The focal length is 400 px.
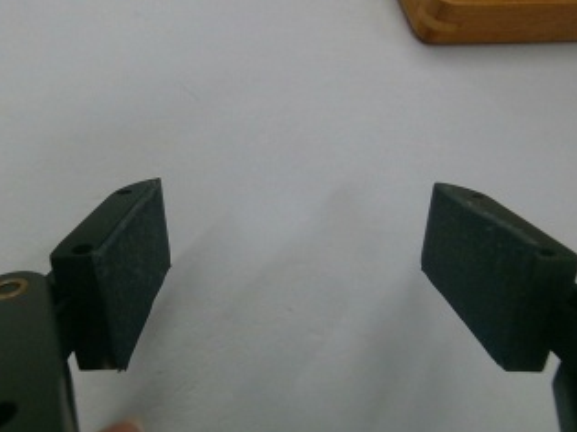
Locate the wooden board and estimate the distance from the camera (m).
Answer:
(524,19), 0.173 m

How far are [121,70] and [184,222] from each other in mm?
70

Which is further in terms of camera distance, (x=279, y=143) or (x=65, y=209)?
(x=279, y=143)

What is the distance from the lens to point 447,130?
159mm

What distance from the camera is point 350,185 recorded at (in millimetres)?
142

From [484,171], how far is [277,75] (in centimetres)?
8.8

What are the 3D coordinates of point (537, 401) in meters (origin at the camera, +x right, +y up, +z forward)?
(0.072, -0.054, 0.117)

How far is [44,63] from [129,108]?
0.131 ft

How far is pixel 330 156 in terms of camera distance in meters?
0.15

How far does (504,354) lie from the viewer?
0.08 m

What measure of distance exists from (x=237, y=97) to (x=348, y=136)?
45 millimetres

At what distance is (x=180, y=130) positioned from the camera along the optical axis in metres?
0.14

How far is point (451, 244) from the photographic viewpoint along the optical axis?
97 millimetres

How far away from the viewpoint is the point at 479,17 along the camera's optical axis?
16.8 cm

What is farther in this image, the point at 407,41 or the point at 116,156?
the point at 407,41

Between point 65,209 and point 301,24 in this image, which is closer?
point 65,209

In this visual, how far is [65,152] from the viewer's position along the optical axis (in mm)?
131

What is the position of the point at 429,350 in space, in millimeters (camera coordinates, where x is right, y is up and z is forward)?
(42, -40, 119)
